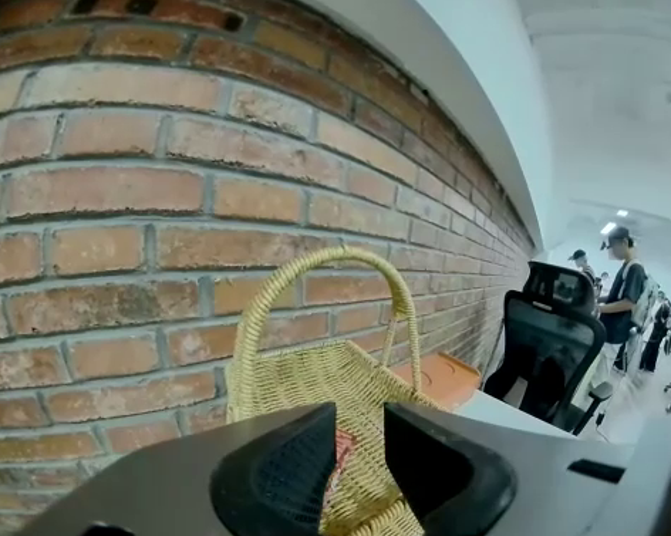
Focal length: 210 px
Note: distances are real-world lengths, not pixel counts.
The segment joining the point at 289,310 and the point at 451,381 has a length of 41 cm.
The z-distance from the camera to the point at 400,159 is 39 cm.
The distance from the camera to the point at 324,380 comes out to 23 cm.
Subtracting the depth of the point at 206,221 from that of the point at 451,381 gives 19 cm.
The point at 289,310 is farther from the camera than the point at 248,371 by 20 cm.
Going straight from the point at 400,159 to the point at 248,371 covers 42 cm.
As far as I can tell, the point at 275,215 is 27 cm from the camera.
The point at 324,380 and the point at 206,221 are 23 cm apart.
